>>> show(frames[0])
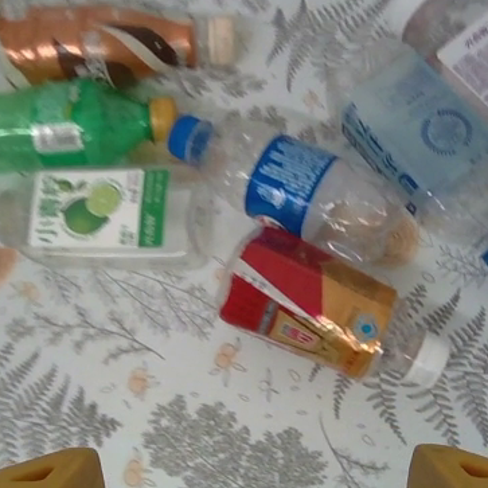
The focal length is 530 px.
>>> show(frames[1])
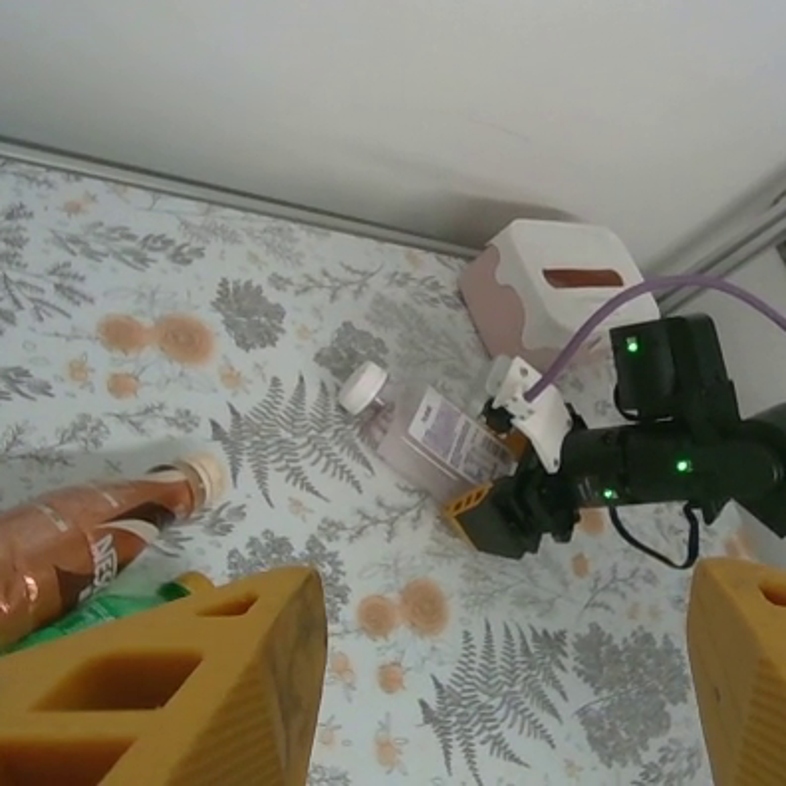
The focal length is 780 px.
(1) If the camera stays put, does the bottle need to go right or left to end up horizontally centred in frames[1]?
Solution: Right.
